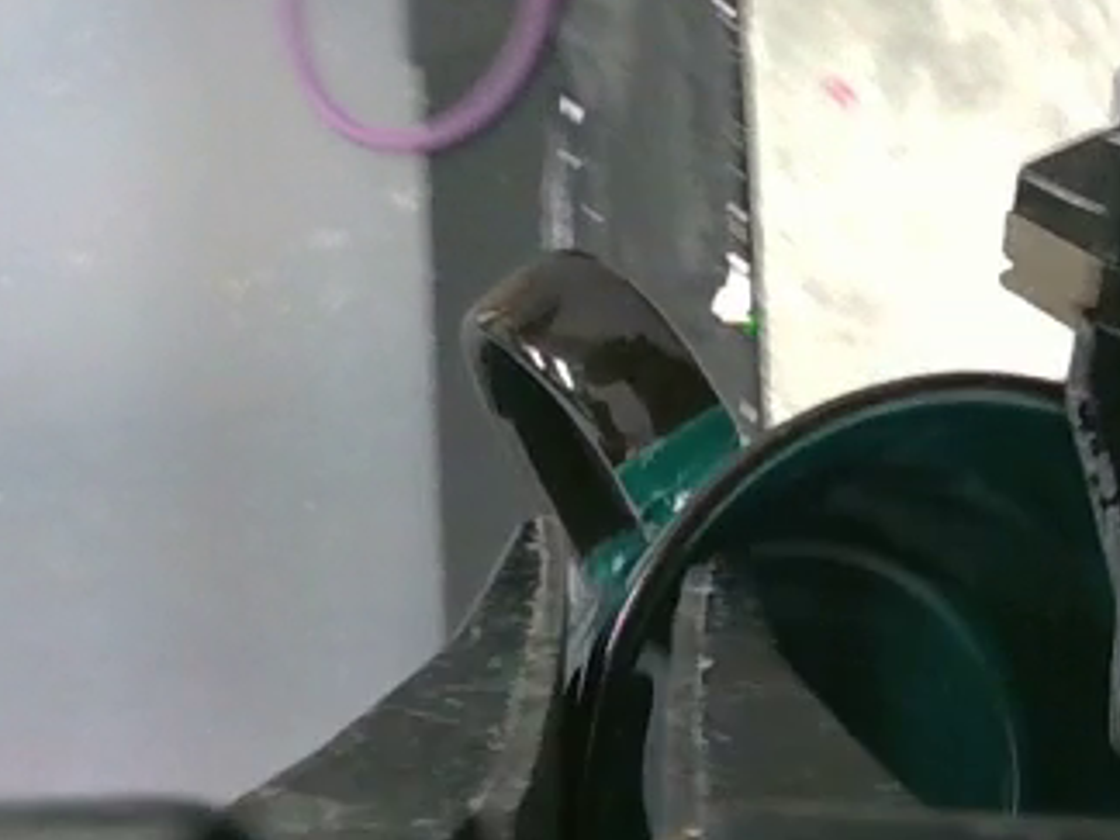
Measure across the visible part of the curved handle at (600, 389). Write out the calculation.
Physical span ≈ 2.1 cm
Edge pixels: (517, 440), (683, 340)
Span in the image = √((683 - 517)² + (440 - 340)²) = 194 px
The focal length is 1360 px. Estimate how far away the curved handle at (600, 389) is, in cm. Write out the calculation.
Depth = focal length × physical span / span in the image = 1360 × 2.1 / 194 = 14.7 cm
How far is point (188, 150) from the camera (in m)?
0.532
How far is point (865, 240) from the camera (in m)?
0.400
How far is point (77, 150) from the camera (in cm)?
56.3
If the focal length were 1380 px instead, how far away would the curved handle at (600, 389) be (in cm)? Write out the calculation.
Depth = focal length × physical span / span in the image = 1380 × 2.1 / 194 = 14.9 cm
